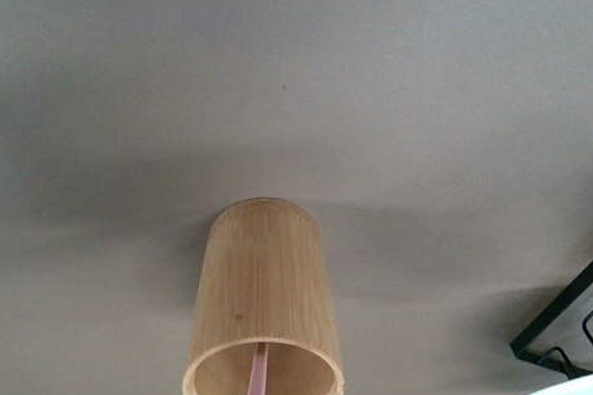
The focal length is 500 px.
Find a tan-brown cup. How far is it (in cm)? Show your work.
Position in the image: (262, 284)
Opposite edges: (197, 304), (334, 326)
Size in pixels = sqrt((334 - 197)^2 + (326 - 304)^2) = 139 px
Actual size ≈ 7.5 cm
Distance from the camera = focal length * actual size / size in pixels = 500 * 7.5 / 139 = 27.0 cm
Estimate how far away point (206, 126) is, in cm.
29.6
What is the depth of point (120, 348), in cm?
41.5
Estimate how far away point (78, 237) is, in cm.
34.5
